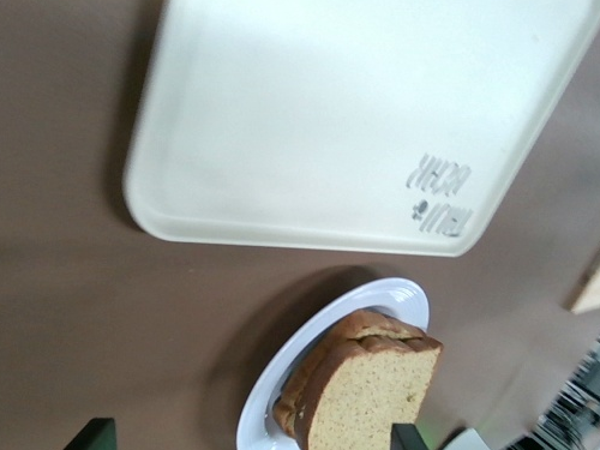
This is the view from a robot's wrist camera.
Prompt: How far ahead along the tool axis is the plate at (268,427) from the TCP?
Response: It's 230 millimetres.

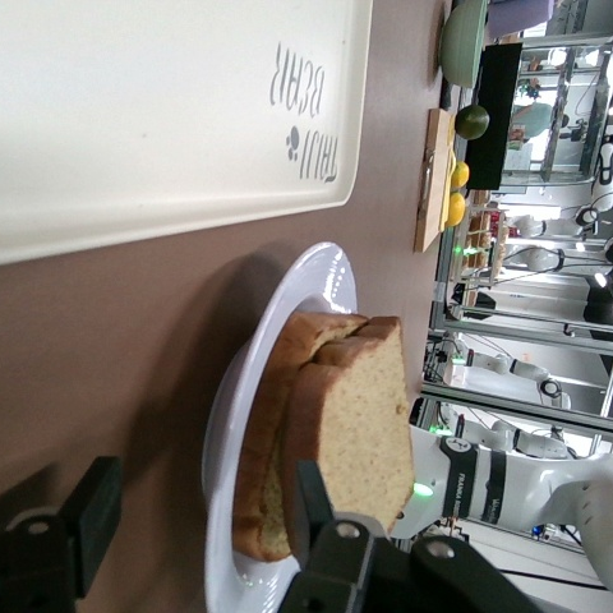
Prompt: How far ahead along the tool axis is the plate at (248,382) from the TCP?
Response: It's 33 millimetres.

